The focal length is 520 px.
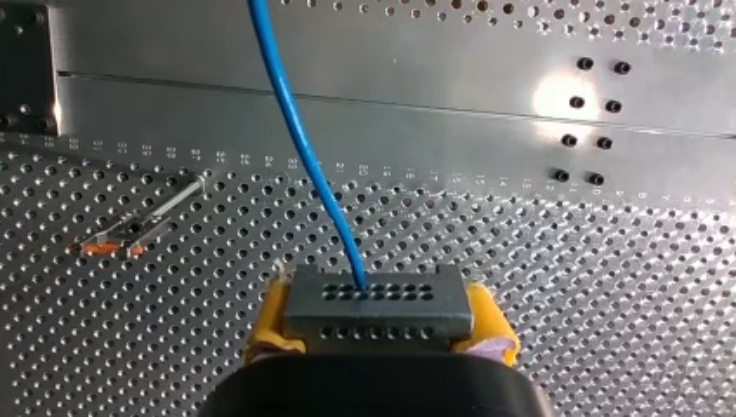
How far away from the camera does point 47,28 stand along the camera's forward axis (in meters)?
0.401

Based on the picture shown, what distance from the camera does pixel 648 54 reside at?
0.414m

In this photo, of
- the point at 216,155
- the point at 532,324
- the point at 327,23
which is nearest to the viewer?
the point at 327,23

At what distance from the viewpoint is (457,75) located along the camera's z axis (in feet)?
1.372

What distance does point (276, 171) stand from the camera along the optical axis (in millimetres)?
441

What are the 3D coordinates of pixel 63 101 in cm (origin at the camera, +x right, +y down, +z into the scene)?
(-24.7, -9.8, 42.2)

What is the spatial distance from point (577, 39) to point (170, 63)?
1.047 ft

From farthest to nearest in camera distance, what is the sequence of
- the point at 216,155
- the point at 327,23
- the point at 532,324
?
the point at 532,324
the point at 216,155
the point at 327,23

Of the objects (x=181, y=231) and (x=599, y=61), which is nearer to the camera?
(x=599, y=61)

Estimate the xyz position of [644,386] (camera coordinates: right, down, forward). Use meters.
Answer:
(0.266, 0.158, 0.508)

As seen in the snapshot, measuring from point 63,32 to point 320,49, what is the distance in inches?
7.83

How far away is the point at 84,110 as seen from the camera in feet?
1.391

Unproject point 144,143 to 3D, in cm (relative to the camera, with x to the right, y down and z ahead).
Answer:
(-18.6, -6.6, 43.3)

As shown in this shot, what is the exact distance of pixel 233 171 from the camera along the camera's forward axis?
17.34 inches

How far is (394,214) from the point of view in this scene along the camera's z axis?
455mm

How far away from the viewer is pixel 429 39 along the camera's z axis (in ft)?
1.343

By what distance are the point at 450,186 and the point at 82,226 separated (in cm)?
31.9

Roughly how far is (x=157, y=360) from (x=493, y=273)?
0.324 meters

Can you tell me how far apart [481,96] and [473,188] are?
0.077 m

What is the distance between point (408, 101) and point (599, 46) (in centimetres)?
15.5

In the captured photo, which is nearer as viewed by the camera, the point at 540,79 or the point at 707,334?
the point at 540,79

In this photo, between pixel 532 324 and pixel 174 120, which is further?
pixel 532 324

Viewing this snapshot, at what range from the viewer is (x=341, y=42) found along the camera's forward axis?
410 mm
